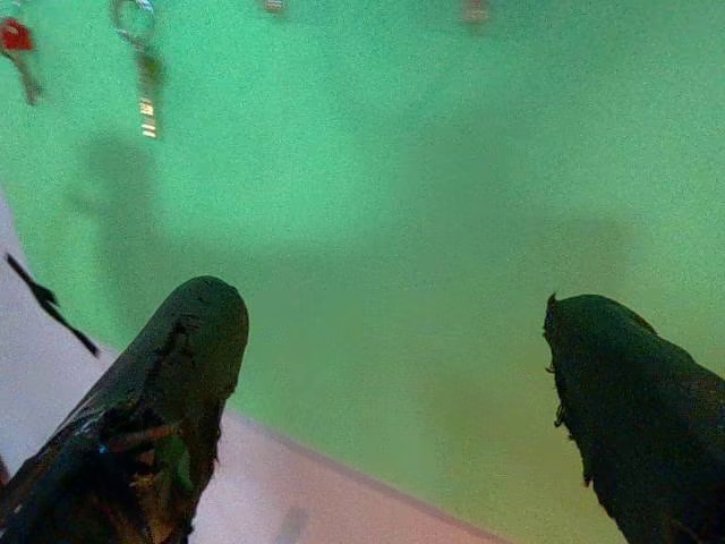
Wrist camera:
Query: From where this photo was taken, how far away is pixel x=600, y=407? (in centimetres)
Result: 7.9 centimetres
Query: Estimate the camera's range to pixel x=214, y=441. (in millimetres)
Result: 78 millimetres
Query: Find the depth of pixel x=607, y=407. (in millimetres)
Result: 77 millimetres
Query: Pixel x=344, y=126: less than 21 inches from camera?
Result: yep
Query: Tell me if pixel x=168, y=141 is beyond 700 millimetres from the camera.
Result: nope
